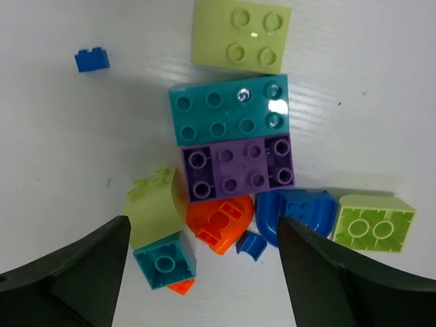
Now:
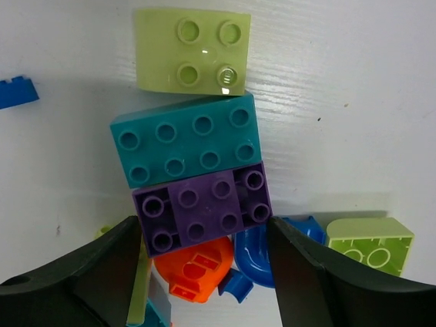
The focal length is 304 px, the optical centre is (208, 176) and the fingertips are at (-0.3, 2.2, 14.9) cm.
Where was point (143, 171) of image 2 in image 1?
[191, 131]
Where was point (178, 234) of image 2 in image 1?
[214, 186]
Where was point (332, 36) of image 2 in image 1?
[356, 33]
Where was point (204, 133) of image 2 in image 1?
[244, 103]
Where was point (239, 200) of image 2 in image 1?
[267, 164]
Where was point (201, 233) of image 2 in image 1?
[234, 187]
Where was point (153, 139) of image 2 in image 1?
[203, 104]
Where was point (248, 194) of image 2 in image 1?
[274, 162]
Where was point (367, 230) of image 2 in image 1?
[374, 204]
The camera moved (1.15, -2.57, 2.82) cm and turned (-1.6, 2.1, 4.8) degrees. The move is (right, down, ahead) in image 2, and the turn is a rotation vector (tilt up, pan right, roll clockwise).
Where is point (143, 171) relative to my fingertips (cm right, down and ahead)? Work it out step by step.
In image 1: (191, 131)
Lens distortion: small
Corrected for the turn = (191, 131) rotated by (1.6, -2.1, -4.8) degrees = (176, 124)
Parallax in y = 124 - 171 = -47 px
Pixels from centre = 124 - 176 = -52 px
Depth = (focal length * move down - pixels from centre * move ahead) / parallax = (304 * (-2.57) - (-52) * 2.82) / (-47) = (-781.28 - (-146.64)) / (-47) = -634.64 / (-47) = 13.5 cm
Right of the camera = (x - centre x) * depth / focal length = (143 - 208) * 13.5 / 304 = -2.9 cm
Down from the camera = (y - centre y) * depth / focal length = (171 - 176) * 13.5 / 304 = -0.2 cm
From the fingertips = (right, down, depth) - fingertips = (-2.9, -0.2, 13.5) - (-0.3, 2.2, 14.9) = (-2.6, -2.4, -1.4) cm
Would the fingertips close on that exact spot? no
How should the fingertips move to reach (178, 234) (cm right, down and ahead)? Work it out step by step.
In image 1: (214, 186)
Lens distortion: small
Corrected for the turn = (214, 186) rotated by (1.6, -2.1, -4.8) degrees = (203, 177)
Parallax in y = 177 - 234 = -57 px
Pixels from centre = 177 - 176 = 1 px
Depth = (focal length * move down - pixels from centre * move ahead) / parallax = (304 * (-2.57) - 1 * 2.82) / (-57) = (-781.28 - 2.82) / (-57) = -784.1 / (-57) = 13.8 cm
Right of the camera = (x - centre x) * depth / focal length = (178 - 208) * 13.8 / 304 = -1.4 cm
Down from the camera = (y - centre y) * depth / focal length = (234 - 176) * 13.8 / 304 = 2.6 cm
From the fingertips = (right, down, depth) - fingertips = (-1.4, 2.6, 13.8) - (-0.3, 2.2, 14.9) = (-1.1, 0.4, -1.1) cm
Would the fingertips close on that exact spot? yes
